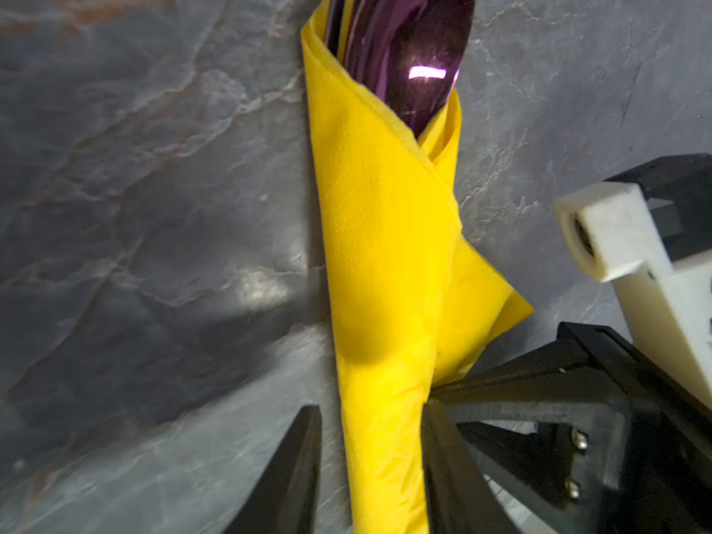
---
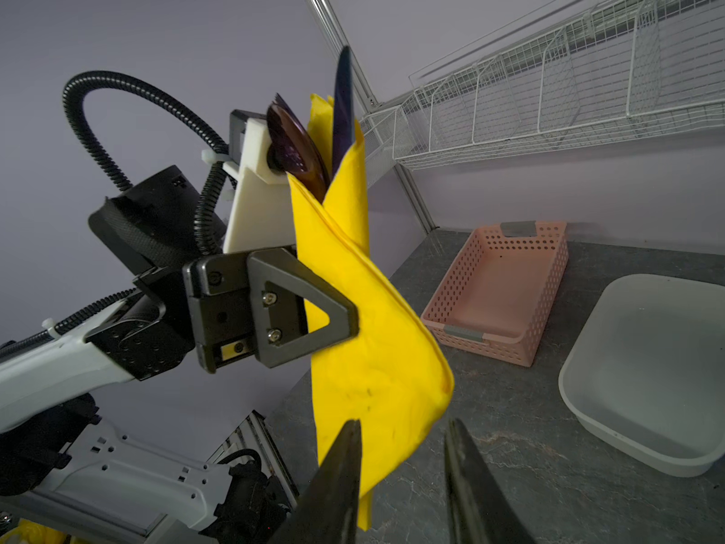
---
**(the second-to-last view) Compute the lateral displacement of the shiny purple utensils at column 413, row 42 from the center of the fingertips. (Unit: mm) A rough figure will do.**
right 14

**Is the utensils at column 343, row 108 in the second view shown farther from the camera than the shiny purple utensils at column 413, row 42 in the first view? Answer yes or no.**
yes

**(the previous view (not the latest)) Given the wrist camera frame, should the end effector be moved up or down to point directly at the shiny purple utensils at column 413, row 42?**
up

